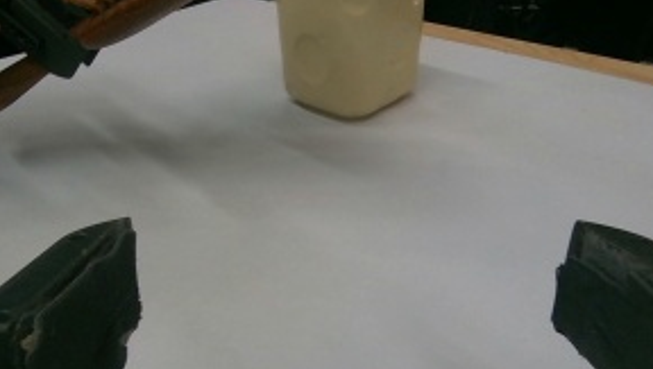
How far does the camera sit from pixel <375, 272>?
Measured from the camera, pixel <375, 272> is 228mm away.
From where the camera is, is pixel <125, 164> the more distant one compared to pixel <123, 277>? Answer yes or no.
yes
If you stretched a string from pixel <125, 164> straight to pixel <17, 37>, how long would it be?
Measured point to point, pixel <125, 164> and pixel <17, 37> are 99mm apart.
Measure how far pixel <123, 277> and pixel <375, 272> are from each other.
A string stretched from pixel <123, 277> to pixel <375, 272> would measure 159mm.
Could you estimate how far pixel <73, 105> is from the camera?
From the lens, pixel <73, 105> is about 398mm away.
